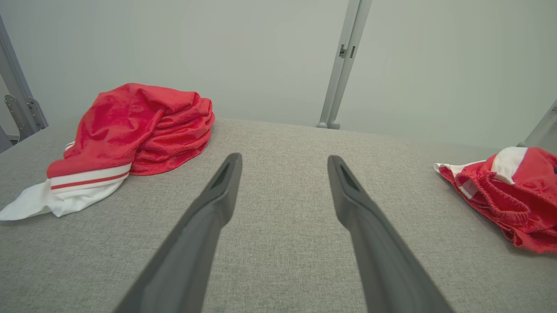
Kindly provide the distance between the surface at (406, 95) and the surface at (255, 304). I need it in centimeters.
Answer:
81.2 cm
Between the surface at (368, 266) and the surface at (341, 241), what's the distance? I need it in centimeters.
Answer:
16.3 cm
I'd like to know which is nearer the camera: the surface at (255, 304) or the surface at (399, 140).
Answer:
The surface at (255, 304)
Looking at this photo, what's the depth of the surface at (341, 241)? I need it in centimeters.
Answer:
21.5 cm
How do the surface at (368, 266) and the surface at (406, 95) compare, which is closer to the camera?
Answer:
The surface at (368, 266)
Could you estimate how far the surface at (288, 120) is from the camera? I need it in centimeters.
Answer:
74.6 cm
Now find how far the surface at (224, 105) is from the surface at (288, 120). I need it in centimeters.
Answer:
22.0 cm
